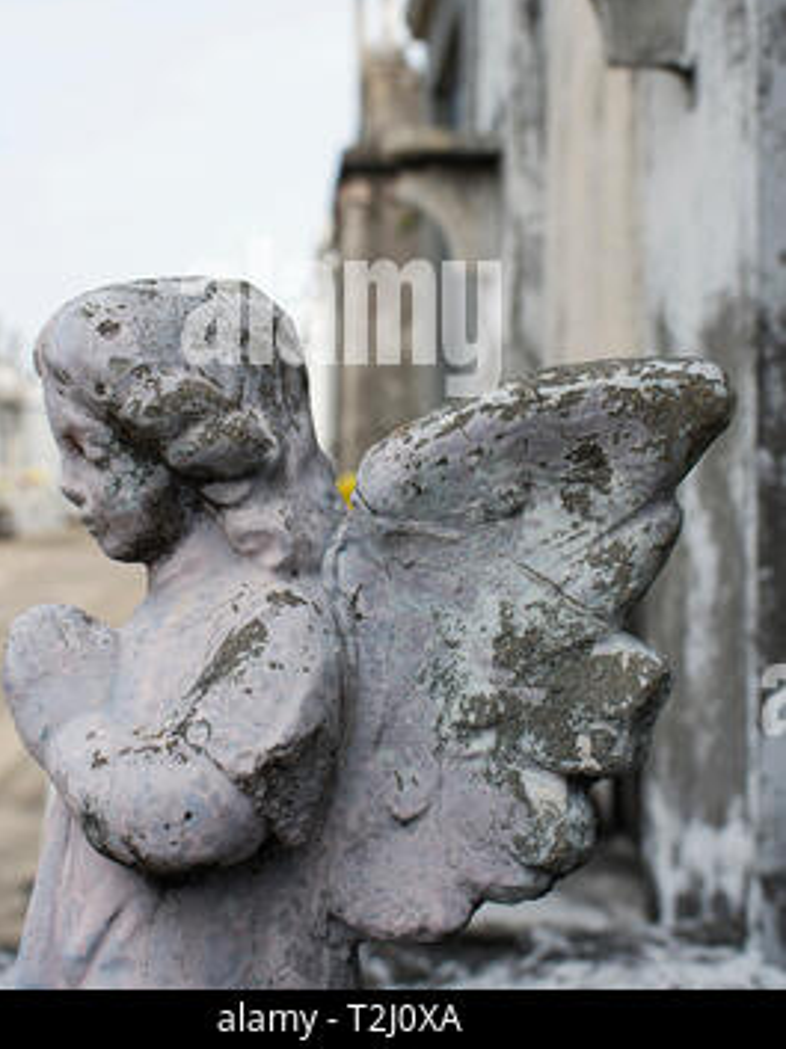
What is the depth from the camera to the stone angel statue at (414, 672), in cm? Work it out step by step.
Edges: (5, 677), (670, 677)
Physical size across the line of sight ≈ 25.8 cm
Size in pixels = 670 - 5 = 665 px
Focal length ≈ 2170 px
Depth = focal length · physical size / size in pixels = 2170 · 25.8 / 665 = 84.2 cm
